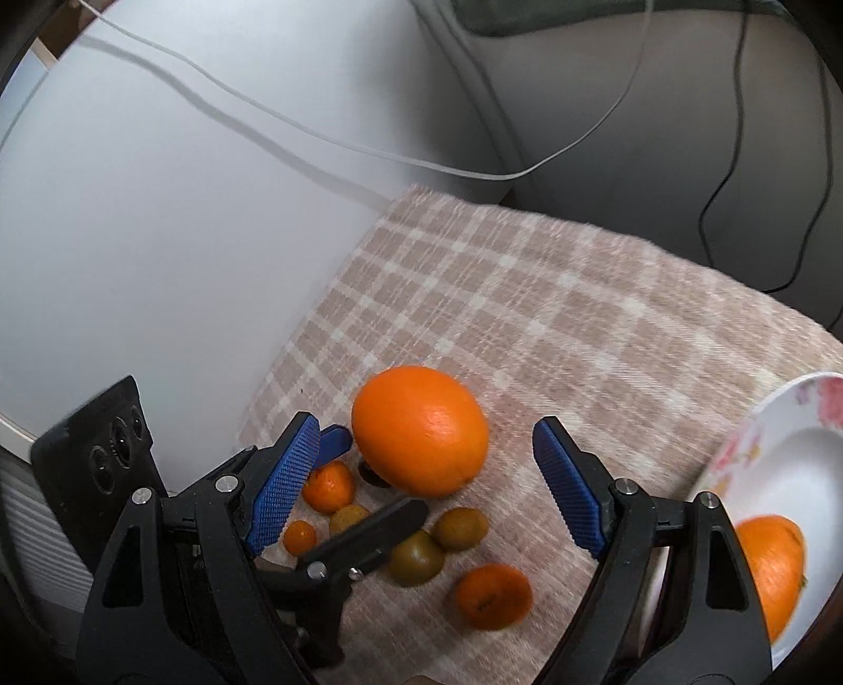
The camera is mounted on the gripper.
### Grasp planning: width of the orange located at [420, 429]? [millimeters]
71 mm

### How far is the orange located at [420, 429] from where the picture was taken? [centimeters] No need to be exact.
14 cm

